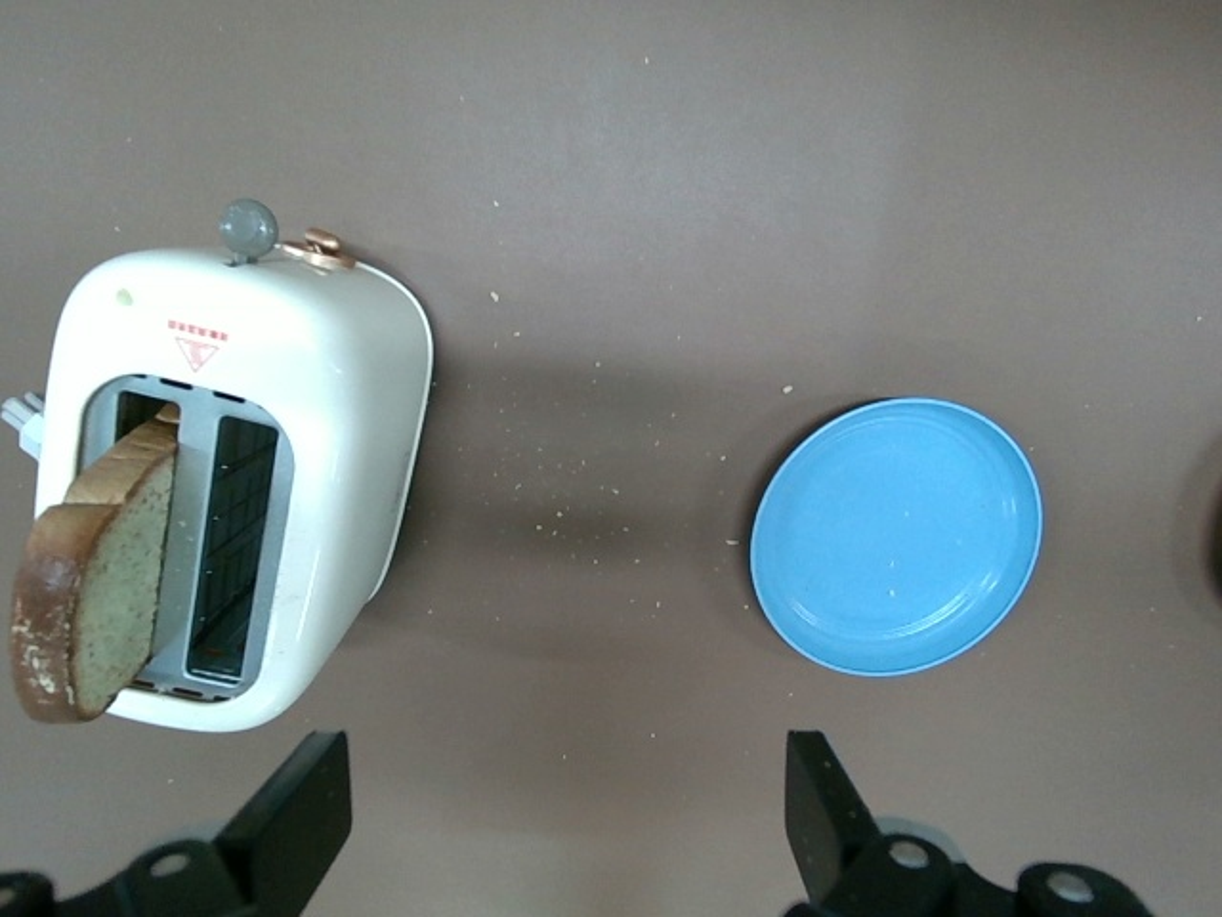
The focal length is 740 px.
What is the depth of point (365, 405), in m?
0.332
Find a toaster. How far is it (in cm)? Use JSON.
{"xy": [291, 352], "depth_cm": 30.5}
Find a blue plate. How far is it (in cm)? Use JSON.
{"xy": [902, 520], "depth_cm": 50.9}
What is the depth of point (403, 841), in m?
0.568
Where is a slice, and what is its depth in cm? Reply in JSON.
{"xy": [86, 587], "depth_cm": 26.5}
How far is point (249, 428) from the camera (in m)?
0.334
